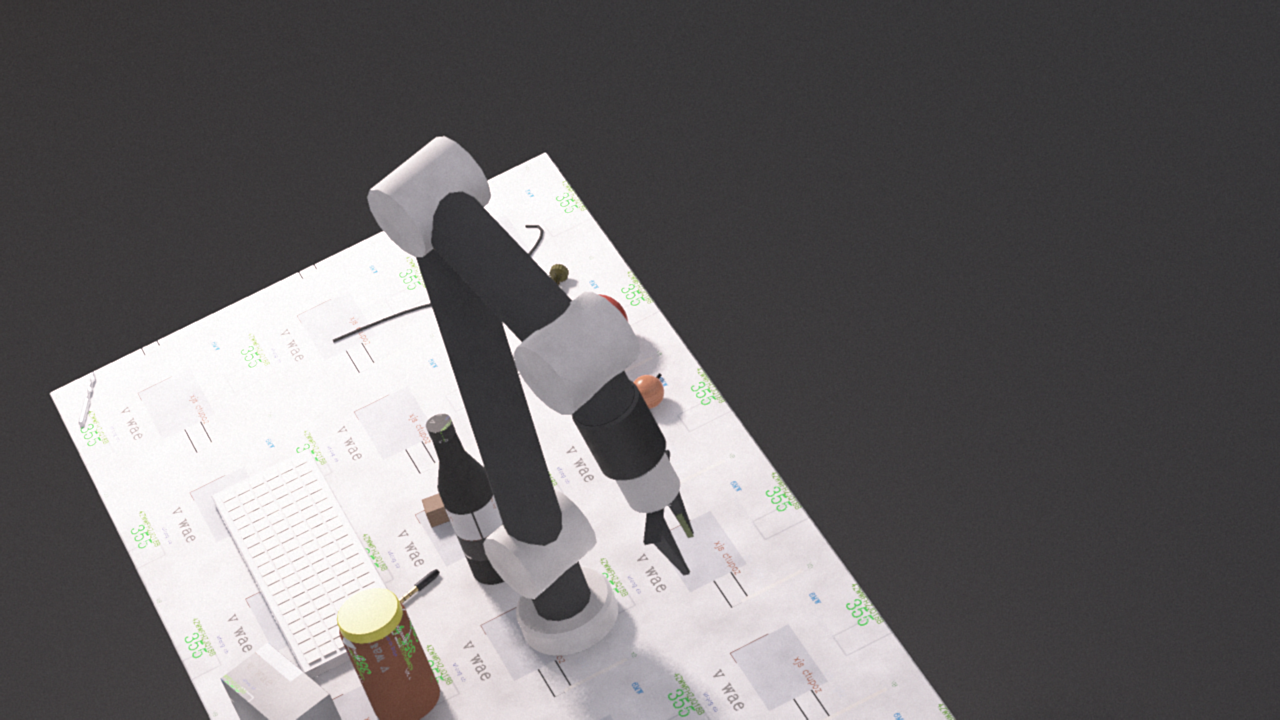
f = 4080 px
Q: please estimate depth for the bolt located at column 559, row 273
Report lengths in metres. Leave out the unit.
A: 5.0
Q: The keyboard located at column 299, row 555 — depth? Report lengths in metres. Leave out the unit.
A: 4.8
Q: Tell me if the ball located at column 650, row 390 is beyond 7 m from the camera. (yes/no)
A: No
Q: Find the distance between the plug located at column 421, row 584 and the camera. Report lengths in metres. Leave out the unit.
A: 4.7
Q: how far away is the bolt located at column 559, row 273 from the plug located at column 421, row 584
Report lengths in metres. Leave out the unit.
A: 0.5
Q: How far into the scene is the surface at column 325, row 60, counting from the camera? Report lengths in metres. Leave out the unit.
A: 7.1
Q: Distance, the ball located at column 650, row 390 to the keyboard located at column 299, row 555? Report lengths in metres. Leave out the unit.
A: 0.5
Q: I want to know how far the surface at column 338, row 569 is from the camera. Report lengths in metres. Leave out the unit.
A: 4.7
